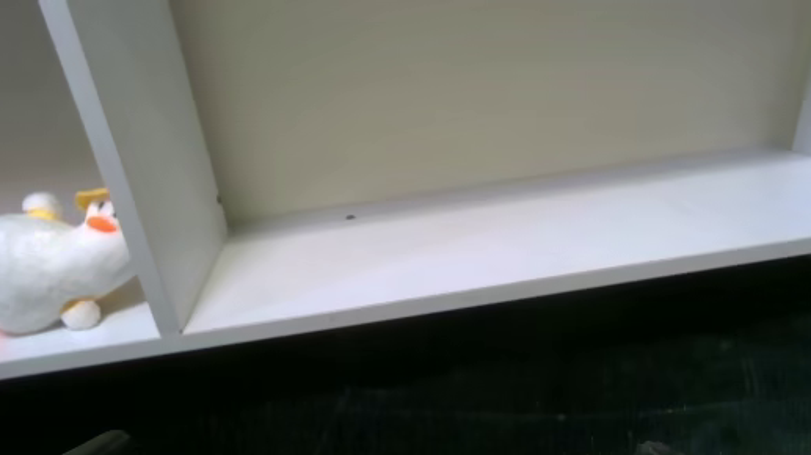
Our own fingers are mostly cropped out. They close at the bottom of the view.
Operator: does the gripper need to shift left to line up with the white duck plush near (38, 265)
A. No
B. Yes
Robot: B
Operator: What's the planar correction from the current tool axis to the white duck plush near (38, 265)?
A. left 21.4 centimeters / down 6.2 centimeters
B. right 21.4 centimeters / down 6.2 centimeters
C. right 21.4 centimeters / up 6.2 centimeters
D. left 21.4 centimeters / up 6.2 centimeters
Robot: A
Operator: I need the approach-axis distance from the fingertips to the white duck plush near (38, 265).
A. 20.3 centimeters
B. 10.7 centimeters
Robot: A
